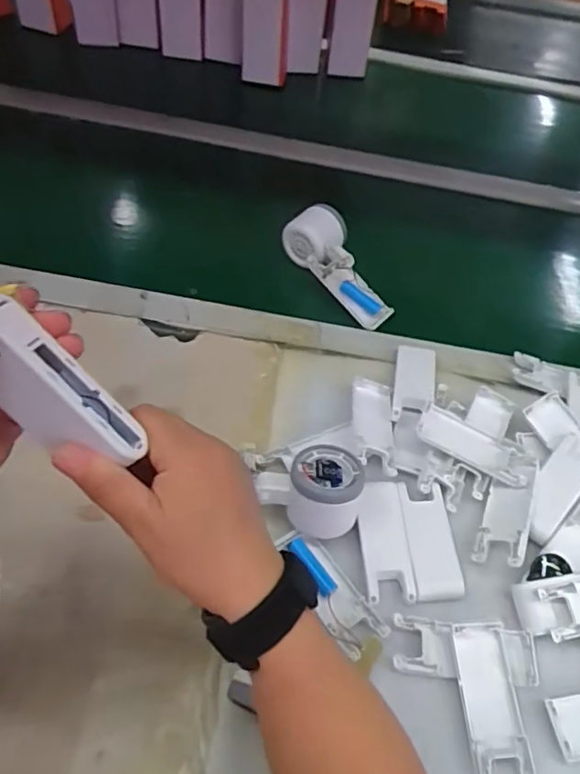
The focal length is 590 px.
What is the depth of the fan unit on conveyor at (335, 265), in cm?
67.3
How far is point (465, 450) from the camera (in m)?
0.526
